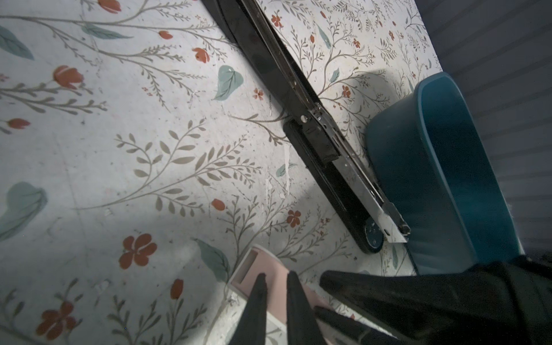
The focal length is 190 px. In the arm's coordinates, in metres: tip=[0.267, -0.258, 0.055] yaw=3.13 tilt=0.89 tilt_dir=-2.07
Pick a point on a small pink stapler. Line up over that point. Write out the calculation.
Small pink stapler: at (262, 262)
Where the gripper would land: (242, 271)
Gap right in the image ≈ 0.002 m
Gap up in the image ≈ 0.008 m
Image right, in the arm's axes = (cos(yaw), sin(yaw)) = (cos(3.13), sin(3.13)) = (-1.000, 0.012)
Image up, in the arm's axes = (-sin(yaw), cos(yaw)) = (-0.012, -1.000)
Move = gap right × image right + gap up × image up = 0.002 × (-1.000, 0.012) + 0.008 × (-0.012, -1.000) = (-0.002, -0.008) m
Target = tip + move = (0.267, -0.258) + (-0.002, -0.008) = (0.265, -0.266) m
Length of the move = √((-0.002)² + (-0.008)²) = 0.008 m
Lined up before the move (within 0.02 m)? 0.008 < 0.02, so yes
